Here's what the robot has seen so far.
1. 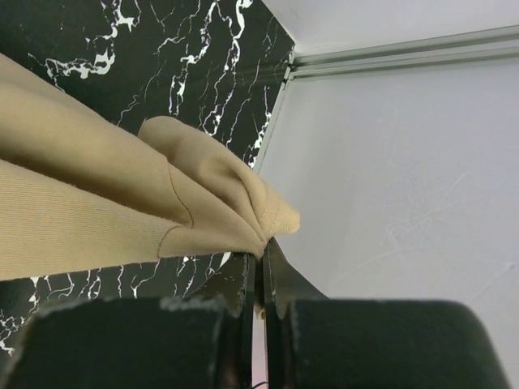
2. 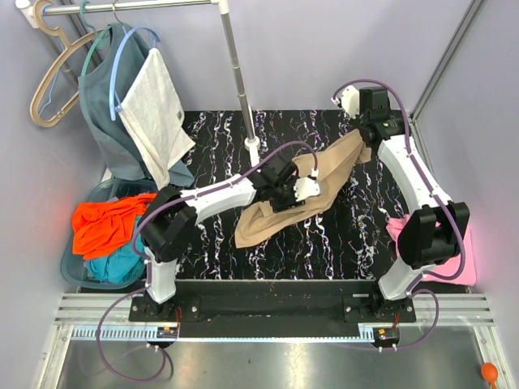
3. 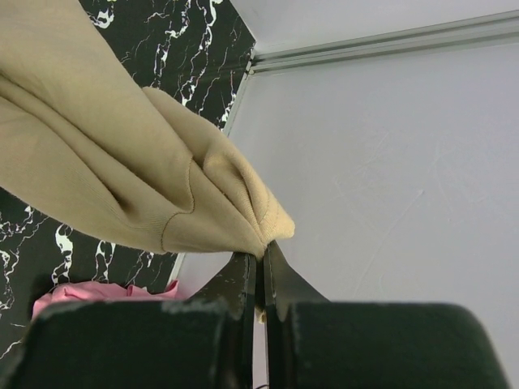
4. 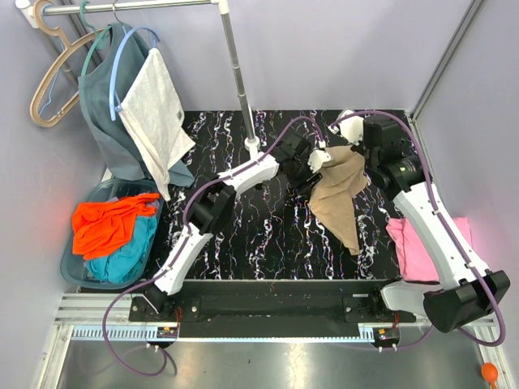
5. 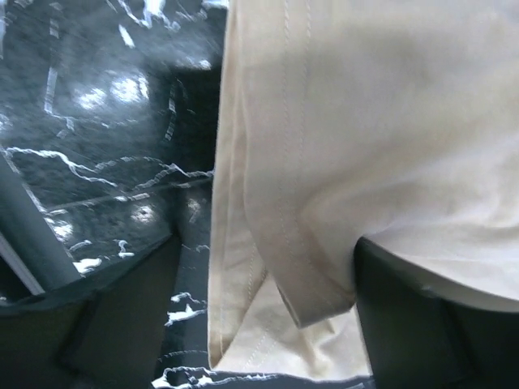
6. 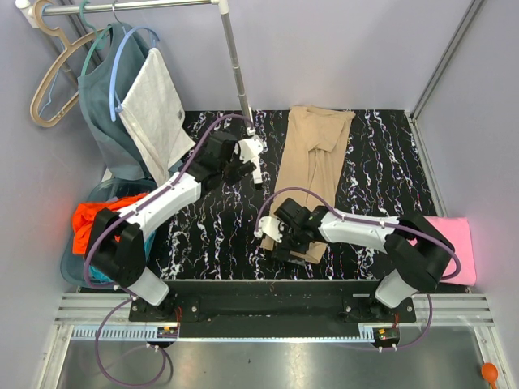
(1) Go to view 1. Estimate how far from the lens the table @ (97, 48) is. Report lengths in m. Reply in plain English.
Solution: The table @ (97, 48) sits about 0.31 m away.
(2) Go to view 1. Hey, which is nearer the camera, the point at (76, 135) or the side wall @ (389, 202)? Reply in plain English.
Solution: It's the point at (76, 135).
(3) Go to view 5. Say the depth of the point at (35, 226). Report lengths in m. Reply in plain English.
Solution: The camera is 0.14 m from the point at (35, 226).
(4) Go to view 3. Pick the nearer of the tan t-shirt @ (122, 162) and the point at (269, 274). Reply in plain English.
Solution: The point at (269, 274) is the nearer one.
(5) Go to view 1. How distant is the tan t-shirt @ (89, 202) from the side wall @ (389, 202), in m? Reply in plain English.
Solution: I get 0.38 m.
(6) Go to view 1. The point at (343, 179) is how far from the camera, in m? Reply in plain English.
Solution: Approximately 0.47 m.
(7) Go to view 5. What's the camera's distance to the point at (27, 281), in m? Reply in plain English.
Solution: The point at (27, 281) sits about 0.16 m away.
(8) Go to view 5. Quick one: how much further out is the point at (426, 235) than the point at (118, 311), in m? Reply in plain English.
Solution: I'd say 0.05 m.
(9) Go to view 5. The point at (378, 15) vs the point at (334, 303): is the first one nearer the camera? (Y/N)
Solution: Y
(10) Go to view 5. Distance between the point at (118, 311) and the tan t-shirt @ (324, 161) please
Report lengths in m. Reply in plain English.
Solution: The distance is about 0.08 m.
